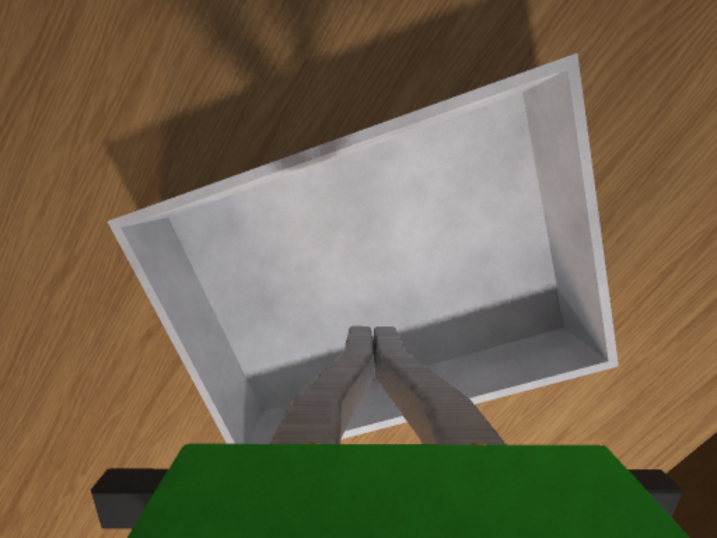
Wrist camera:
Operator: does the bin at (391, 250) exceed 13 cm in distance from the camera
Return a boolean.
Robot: True
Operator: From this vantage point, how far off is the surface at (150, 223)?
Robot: Around 21.1 cm.
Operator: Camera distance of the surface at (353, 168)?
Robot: Around 22.0 cm.
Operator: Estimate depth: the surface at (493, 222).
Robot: Around 22.9 cm.
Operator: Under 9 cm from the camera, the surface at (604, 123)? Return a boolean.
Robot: False
